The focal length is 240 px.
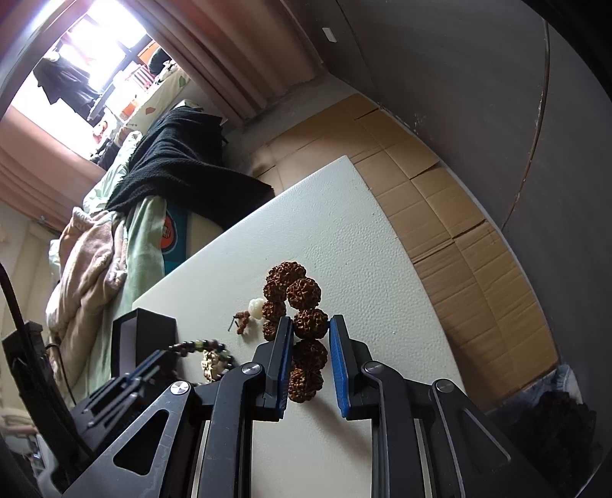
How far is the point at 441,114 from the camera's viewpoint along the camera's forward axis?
0.47 metres

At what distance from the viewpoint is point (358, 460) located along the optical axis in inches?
4.93

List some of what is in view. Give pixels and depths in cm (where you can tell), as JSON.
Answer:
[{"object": "large brown seed-bead bracelet", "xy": [301, 295]}, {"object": "box", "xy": [143, 337], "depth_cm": 21.5}, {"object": "floor", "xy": [439, 214], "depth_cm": 60.1}]

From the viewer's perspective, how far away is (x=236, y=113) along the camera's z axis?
1.22 meters

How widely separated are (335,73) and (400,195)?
3.386 feet

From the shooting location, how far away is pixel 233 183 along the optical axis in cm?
80.5

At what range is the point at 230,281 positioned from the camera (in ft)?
0.80

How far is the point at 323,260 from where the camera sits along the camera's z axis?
19.9cm

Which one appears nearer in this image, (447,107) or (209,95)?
(447,107)

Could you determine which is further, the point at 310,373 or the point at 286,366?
the point at 310,373

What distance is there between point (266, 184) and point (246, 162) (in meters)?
0.35

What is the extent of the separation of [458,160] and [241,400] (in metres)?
0.75

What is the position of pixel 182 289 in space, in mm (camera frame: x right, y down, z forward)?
(-171, 35, 284)

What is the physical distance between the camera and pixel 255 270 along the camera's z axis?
0.23m

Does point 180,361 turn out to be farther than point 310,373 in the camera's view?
Yes

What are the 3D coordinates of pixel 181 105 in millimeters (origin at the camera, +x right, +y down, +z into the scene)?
(-706, -874, 940)

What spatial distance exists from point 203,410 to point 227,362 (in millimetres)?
156

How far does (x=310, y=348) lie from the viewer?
4.59 inches
